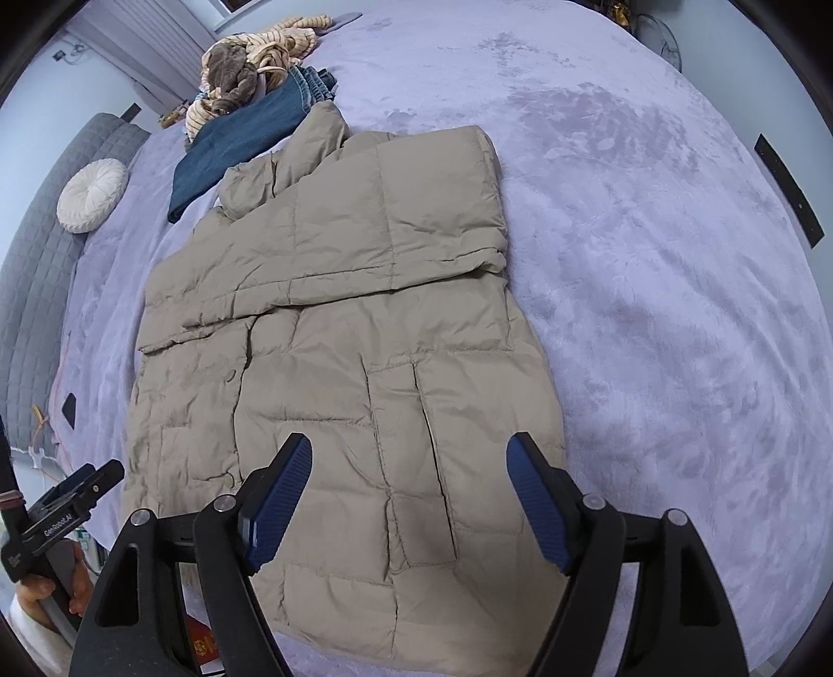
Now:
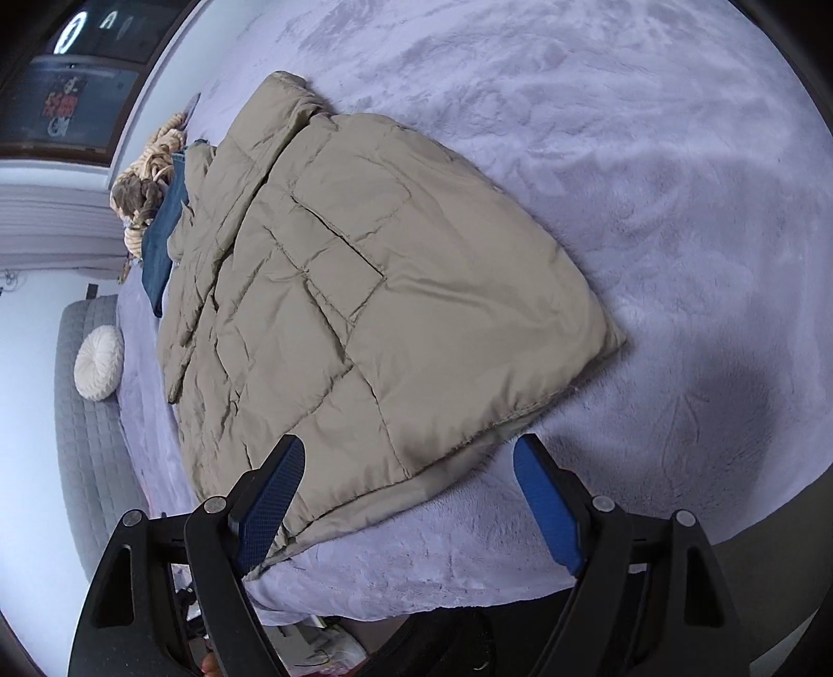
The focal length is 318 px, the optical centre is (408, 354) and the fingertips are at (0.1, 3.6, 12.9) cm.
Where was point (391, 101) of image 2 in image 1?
[569, 349]
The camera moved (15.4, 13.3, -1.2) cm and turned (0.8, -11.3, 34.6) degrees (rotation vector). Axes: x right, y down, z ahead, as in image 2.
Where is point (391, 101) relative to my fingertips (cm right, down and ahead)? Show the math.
Match in image 1: (569, 349)
Lens distortion: too large to triangulate
Estimated depth: about 20.5 cm
Right of the camera: about -1.4 cm
Down from the camera: about -21.3 cm
Offset = (right, down, depth) - fingertips = (-1.4, -21.3, 20.5) - (0.1, 3.6, 12.9) = (-1.5, -24.9, 7.6) cm
If I closed now, would that point be between the fingertips? no
